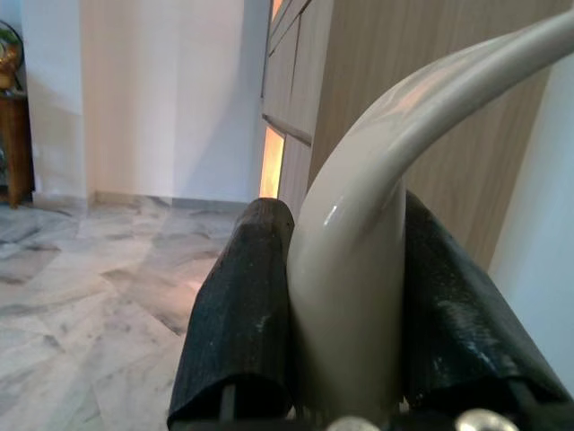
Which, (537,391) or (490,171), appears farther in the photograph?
(490,171)

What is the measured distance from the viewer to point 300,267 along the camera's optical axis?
62mm

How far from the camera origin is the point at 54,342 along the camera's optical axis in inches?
45.09

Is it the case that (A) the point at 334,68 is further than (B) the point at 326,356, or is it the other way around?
(A) the point at 334,68

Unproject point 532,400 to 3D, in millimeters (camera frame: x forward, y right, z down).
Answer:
(64, 44, 34)

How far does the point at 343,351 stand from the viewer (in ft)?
0.198

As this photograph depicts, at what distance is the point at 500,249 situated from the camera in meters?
0.802

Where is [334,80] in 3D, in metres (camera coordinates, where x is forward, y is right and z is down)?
(0.670, 0.088, -0.239)

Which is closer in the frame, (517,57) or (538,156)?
(517,57)

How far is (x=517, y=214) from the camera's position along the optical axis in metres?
0.789

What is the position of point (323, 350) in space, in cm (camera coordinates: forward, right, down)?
(6.1, 0.6, 2.4)

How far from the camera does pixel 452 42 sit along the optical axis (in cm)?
67.5

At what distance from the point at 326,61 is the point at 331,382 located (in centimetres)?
67.1

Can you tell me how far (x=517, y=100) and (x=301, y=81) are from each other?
1.496 ft

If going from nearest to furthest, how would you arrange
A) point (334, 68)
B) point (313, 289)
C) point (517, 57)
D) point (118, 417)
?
point (313, 289) < point (517, 57) < point (334, 68) < point (118, 417)

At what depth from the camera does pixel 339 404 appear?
62mm

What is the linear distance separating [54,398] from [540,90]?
53.45 inches

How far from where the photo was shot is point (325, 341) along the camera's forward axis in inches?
2.40

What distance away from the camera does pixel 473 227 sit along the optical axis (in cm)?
78.8

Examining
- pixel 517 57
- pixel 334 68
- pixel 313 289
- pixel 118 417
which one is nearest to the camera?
pixel 313 289

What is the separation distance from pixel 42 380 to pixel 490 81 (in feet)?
4.148

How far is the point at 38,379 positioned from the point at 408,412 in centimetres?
124.5

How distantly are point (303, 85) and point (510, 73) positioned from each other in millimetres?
781
